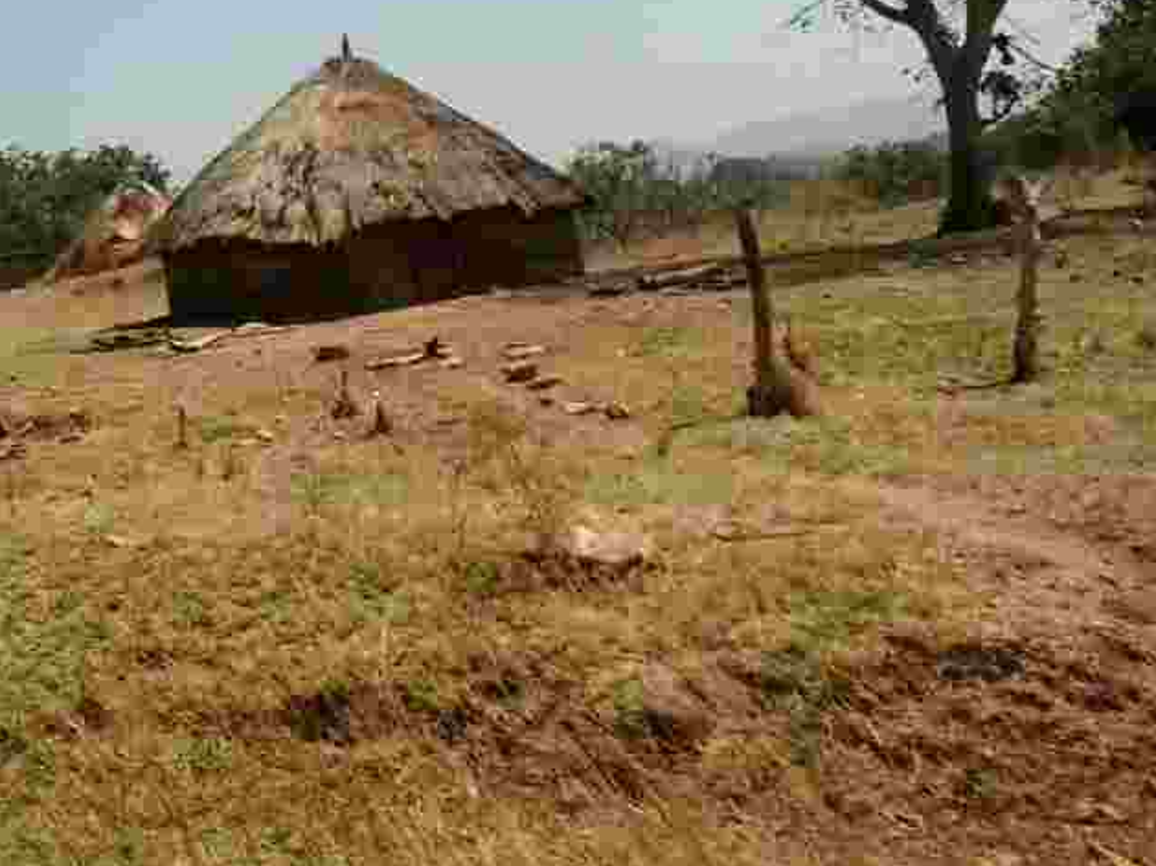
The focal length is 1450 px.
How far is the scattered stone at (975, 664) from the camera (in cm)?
635.9
